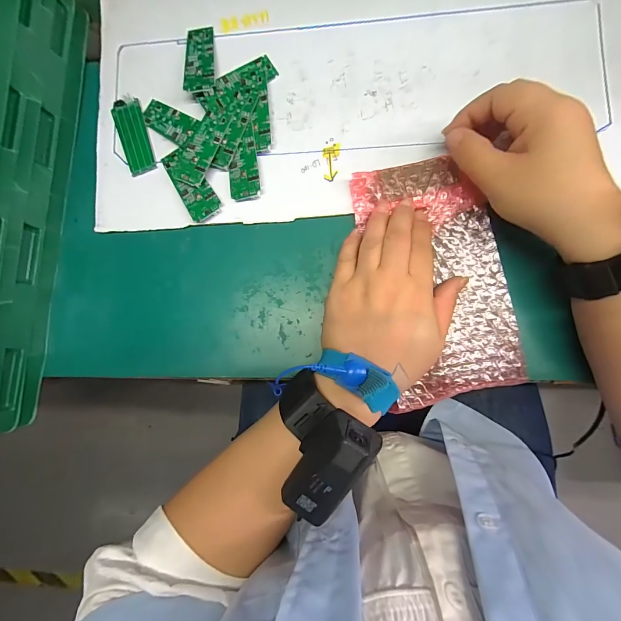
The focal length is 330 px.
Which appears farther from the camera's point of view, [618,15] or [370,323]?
[618,15]

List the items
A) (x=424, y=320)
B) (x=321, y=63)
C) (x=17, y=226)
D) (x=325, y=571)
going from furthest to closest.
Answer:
(x=321, y=63) > (x=17, y=226) > (x=424, y=320) > (x=325, y=571)

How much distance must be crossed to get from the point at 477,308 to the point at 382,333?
0.307 ft

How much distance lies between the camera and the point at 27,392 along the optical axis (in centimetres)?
27.6

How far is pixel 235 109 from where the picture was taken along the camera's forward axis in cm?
28.3

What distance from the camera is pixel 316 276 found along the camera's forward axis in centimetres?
27.5

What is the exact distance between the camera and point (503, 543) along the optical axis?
0.585 feet

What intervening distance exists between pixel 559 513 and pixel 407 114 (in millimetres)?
307

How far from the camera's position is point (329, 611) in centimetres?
16.2

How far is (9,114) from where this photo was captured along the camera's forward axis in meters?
0.249

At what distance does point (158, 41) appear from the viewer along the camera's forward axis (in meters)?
0.304

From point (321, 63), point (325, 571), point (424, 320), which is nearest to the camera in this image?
point (325, 571)

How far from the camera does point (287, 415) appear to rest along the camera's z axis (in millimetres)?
225

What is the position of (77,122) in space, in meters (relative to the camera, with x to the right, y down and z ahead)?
(-0.220, -0.177, 0.307)

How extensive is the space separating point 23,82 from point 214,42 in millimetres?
159

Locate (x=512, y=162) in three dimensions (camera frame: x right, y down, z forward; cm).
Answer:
(13.0, -9.5, 20.9)

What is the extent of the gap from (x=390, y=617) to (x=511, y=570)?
6.6 centimetres

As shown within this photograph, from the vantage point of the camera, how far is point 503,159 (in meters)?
0.213

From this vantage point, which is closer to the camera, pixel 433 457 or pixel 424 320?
pixel 424 320

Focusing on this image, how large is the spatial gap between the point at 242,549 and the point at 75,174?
1.148 ft

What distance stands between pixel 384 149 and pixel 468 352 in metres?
0.182

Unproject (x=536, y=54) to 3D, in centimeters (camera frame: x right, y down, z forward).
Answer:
(18.8, -21.3, 27.1)
